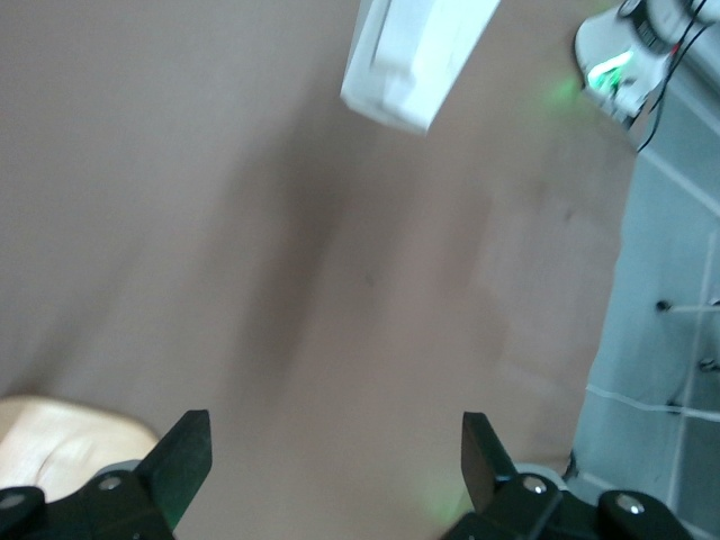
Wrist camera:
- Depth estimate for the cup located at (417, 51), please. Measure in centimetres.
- 28.4 centimetres
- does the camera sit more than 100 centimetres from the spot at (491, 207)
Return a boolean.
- false
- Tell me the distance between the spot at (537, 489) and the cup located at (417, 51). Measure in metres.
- 0.268 metres
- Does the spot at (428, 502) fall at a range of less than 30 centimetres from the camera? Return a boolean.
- false
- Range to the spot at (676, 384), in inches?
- 80.8 inches
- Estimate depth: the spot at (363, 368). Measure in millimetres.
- 653 millimetres
